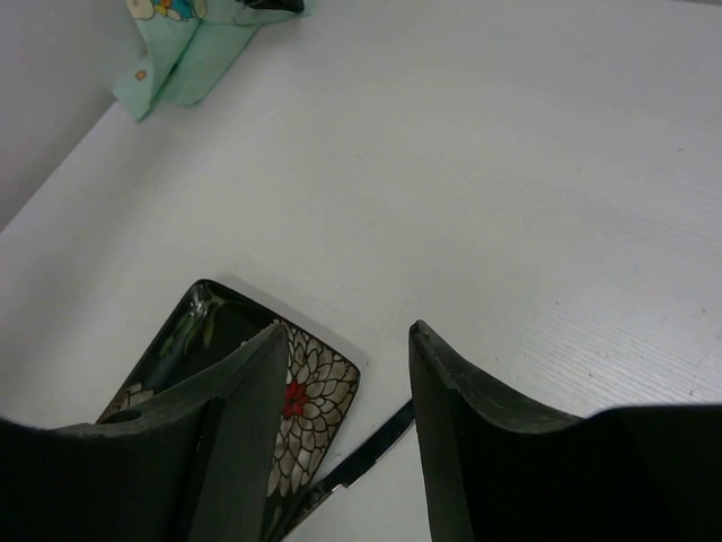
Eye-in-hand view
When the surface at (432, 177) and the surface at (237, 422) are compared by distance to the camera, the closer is the surface at (237, 422).
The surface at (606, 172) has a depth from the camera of 363 mm.
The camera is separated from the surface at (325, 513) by 321 mm.
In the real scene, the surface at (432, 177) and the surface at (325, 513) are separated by 292 mm, point to point.
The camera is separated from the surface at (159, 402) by 83 mm.
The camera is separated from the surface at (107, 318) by 458 mm.
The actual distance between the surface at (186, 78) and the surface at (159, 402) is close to 611 mm.
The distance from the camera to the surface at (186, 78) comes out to 587 mm.
